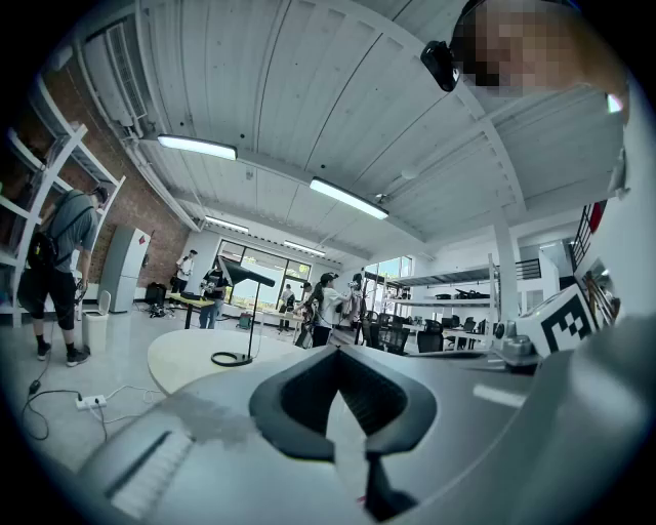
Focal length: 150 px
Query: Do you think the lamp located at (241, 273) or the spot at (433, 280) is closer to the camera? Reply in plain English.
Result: The lamp located at (241, 273) is closer.
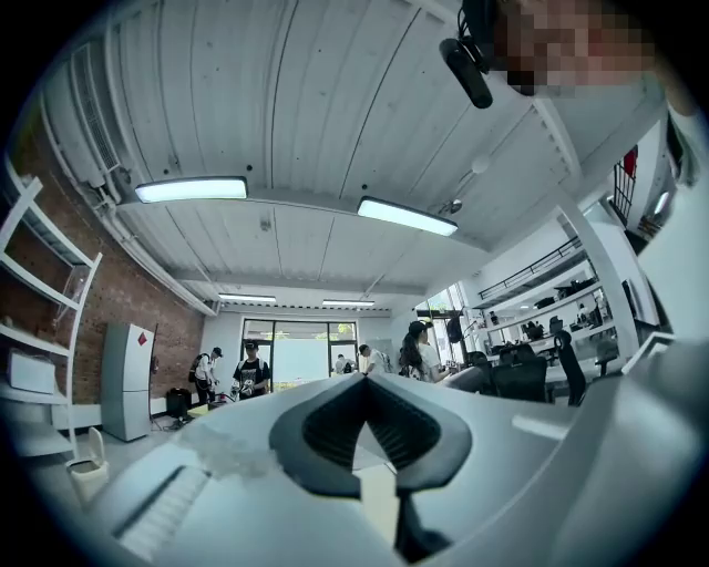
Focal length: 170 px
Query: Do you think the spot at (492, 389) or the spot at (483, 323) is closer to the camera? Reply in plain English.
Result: The spot at (492, 389) is closer.
